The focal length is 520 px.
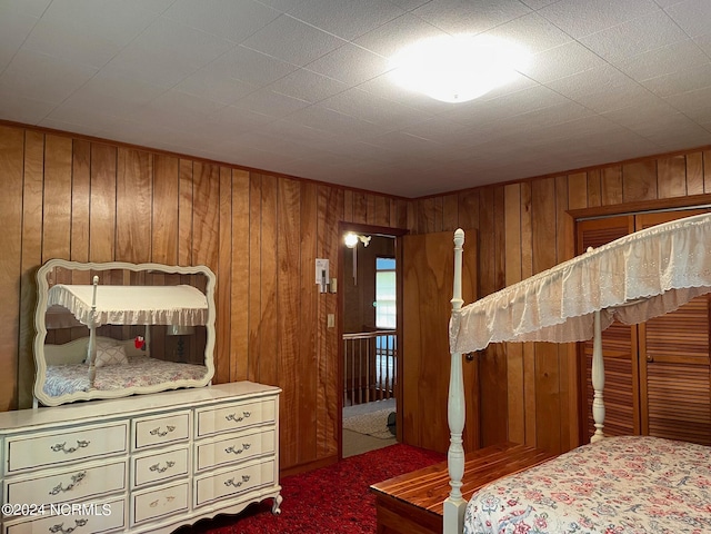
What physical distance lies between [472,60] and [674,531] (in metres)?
1.90

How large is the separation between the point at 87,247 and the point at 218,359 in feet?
3.94

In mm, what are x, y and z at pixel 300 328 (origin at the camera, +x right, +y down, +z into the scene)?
(-463, 519, 4355)

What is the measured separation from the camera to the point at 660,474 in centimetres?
231

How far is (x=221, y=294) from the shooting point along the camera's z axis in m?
3.89

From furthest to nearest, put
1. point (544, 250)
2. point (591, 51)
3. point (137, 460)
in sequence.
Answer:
1. point (544, 250)
2. point (137, 460)
3. point (591, 51)

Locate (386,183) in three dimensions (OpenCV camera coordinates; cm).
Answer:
(27, -74, 458)

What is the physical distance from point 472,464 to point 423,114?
2.11 m

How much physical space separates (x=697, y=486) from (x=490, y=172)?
2672mm

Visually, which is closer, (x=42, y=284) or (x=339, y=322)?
(x=42, y=284)

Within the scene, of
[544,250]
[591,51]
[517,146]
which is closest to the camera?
[591,51]

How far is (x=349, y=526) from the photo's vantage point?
3260mm

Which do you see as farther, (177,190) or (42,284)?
(177,190)

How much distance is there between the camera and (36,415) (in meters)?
2.81

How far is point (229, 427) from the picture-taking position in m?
3.36

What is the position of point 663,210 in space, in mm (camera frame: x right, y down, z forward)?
(2212, -403, 3715)

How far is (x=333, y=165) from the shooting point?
3.95 metres

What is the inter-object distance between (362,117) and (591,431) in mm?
2976

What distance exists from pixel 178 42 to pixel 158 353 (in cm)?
219

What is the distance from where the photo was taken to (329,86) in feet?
8.05

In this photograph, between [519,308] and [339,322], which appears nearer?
[519,308]

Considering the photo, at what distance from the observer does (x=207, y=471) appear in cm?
323

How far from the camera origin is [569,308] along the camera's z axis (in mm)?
2131
